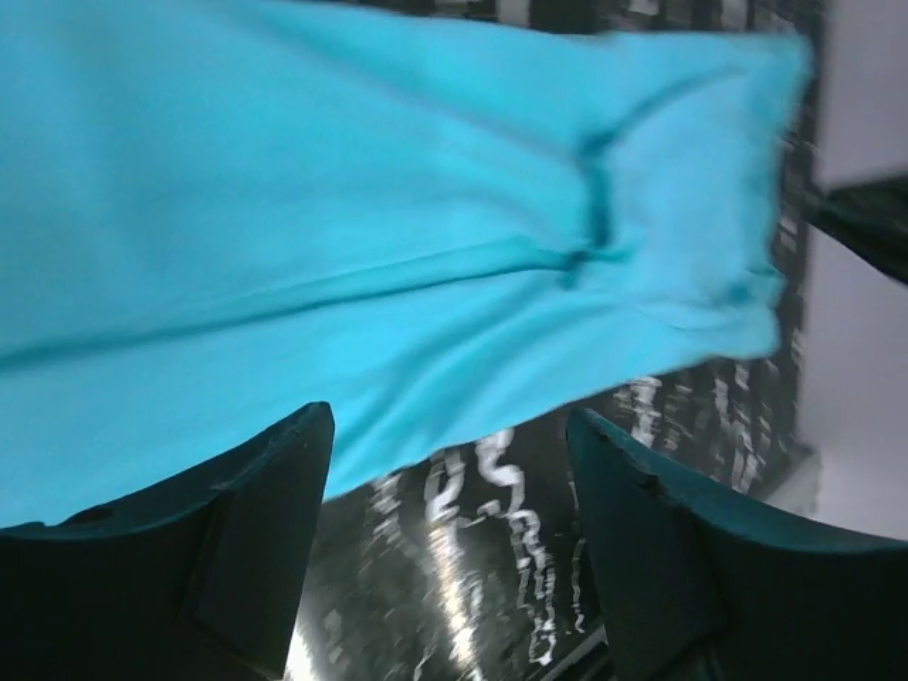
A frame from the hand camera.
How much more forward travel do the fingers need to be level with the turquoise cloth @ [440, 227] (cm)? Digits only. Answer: 12.9
